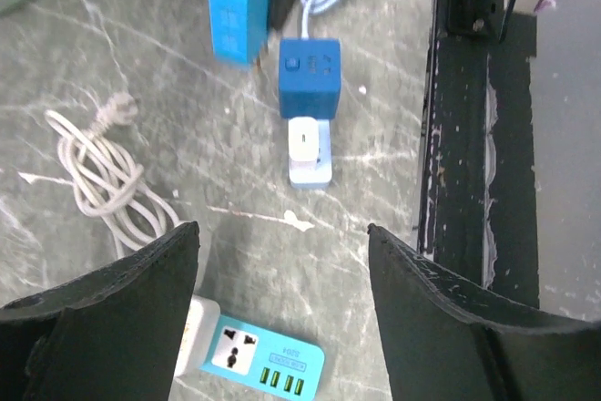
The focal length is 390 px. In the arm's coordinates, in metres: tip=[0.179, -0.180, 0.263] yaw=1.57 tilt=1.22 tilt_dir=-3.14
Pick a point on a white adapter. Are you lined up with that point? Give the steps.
White adapter: pixel (205, 309)
Spot straight below the gripper: (295, 287)
Offset right in the picture ≈ -0.069 m
Offset up in the picture ≈ -0.024 m
Picture right, in the arm's axes = (cos(yaw), sin(yaw)) = (cos(1.57), sin(1.57)) = (0.001, 1.000)
Picture up, in the arm's axes = (-sin(yaw), cos(yaw)) = (-1.000, 0.001)
Move = offset right · picture right + offset up · picture up = -0.069 · (0.001, 1.000) + (-0.024) · (-1.000, 0.001) = (0.024, -0.069) m
Target = tip + move = (0.179, -0.180) + (0.024, -0.069) = (0.203, -0.249) m
Length of the move = √(0.024² + (-0.069)²) = 0.073 m
Lined up (within 0.02 m)? 0.073 ≥ 0.02, so no
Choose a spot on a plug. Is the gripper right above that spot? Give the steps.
Plug: pixel (310, 56)
Spot straight below the gripper: (295, 287)
Offset right in the picture ≈ 0.012 m
Offset up in the picture ≈ 0.208 m
Picture right, in the arm's axes = (cos(yaw), sin(yaw)) = (cos(1.57), sin(1.57)) = (0.001, 1.000)
Picture up, in the arm's axes = (-sin(yaw), cos(yaw)) = (-1.000, 0.001)
Move = offset right · picture right + offset up · picture up = 0.012 · (0.001, 1.000) + 0.208 · (-1.000, 0.001) = (-0.208, 0.012) m
Target = tip + move = (0.179, -0.180) + (-0.208, 0.012) = (-0.029, -0.168) m
Length of the move = √((-0.208)² + 0.012²) = 0.208 m
Lined up (within 0.02 m)? 0.208 ≥ 0.02, so no
